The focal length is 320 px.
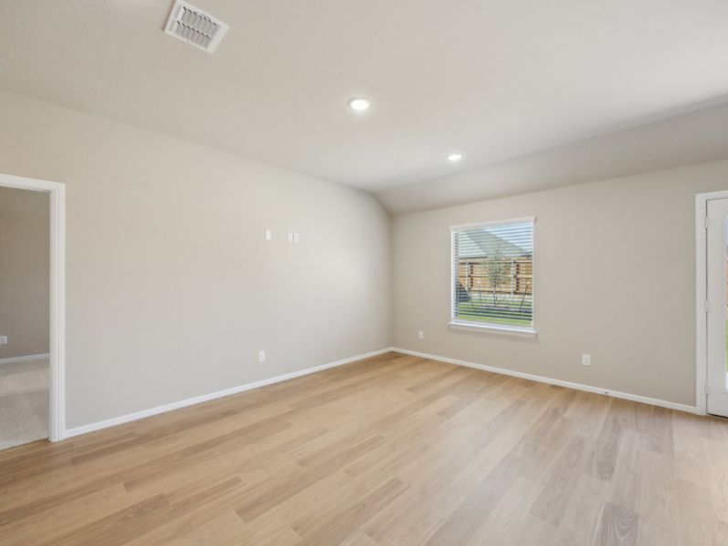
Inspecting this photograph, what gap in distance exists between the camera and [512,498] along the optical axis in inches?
75.5

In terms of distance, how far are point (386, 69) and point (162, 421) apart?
3.61 m

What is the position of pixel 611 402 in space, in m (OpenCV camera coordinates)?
(2.64, 1.38, 3.26)

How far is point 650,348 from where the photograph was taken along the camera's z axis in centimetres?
320

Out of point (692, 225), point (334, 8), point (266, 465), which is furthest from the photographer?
point (692, 225)

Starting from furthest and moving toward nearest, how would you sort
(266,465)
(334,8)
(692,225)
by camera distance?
(692,225) > (266,465) > (334,8)

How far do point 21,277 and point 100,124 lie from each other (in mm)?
4458

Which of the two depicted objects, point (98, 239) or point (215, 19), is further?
point (98, 239)

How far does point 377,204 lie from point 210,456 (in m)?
4.26

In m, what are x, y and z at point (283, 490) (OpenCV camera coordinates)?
(-0.51, 1.40, 2.08)

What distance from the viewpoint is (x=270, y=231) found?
4156 mm

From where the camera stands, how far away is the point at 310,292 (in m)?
4.60

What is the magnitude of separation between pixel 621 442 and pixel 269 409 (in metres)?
3.17

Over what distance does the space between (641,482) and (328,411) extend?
2507 mm

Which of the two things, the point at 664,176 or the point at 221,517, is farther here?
the point at 664,176

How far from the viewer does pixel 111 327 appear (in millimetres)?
3061

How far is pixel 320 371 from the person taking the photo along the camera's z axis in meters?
4.63

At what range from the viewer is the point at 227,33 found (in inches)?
75.4

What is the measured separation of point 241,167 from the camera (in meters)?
3.89

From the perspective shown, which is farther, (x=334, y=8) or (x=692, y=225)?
(x=692, y=225)

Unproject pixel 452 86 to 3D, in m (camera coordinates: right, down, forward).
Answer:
(0.67, -1.39, 2.36)

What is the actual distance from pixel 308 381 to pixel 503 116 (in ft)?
12.1

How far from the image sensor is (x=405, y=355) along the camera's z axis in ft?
18.1
